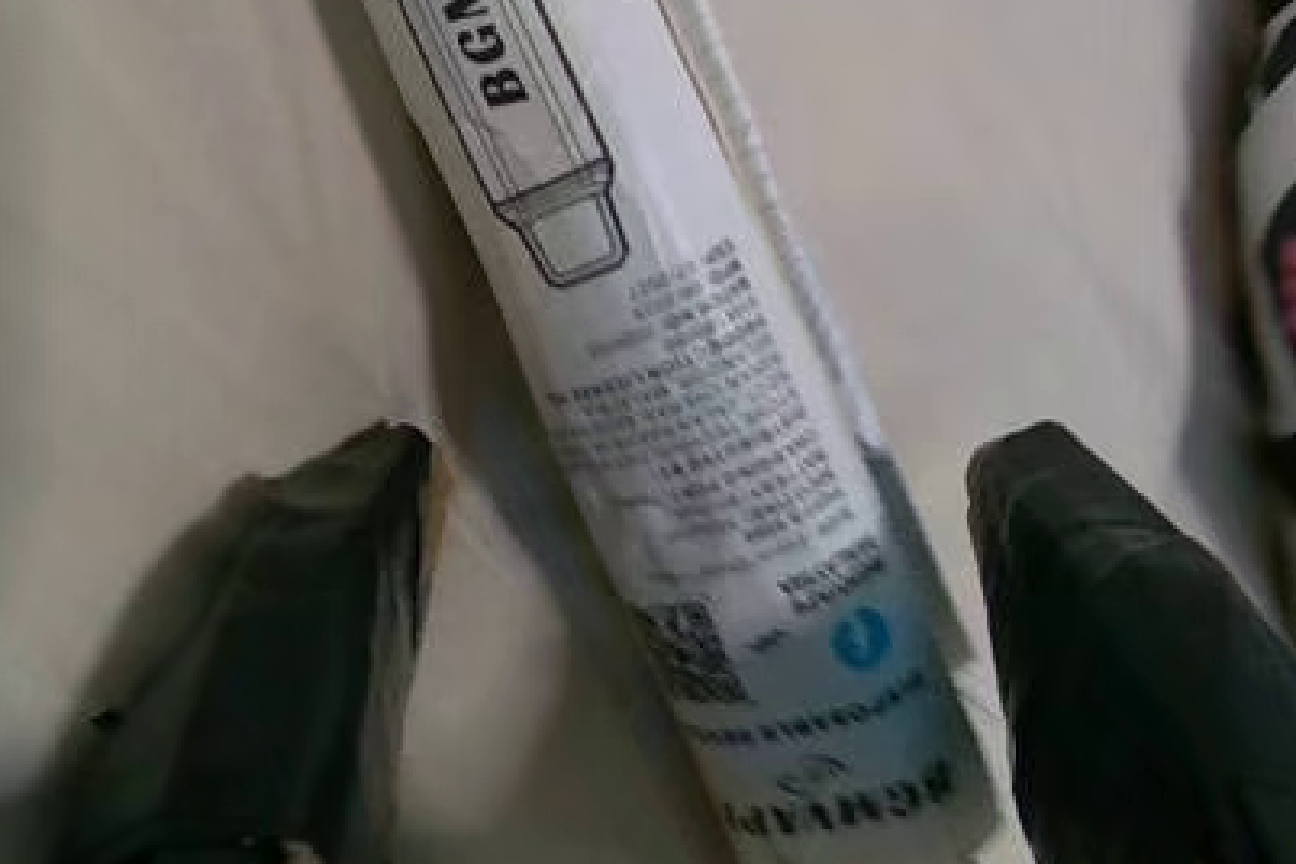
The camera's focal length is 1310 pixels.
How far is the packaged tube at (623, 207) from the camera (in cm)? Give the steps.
Physical size ≈ 2.3 cm
Endpoints: (485, 268), (760, 148)
Size in the image = √((760 − 485)² + (268 − 148)²) = 300 px
Depth = focal length × physical size ÷ size in the image = 1310 × 2.3 ÷ 300 = 10.0 cm
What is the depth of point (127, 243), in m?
0.091
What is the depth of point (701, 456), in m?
0.097
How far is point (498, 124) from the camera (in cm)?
9.4
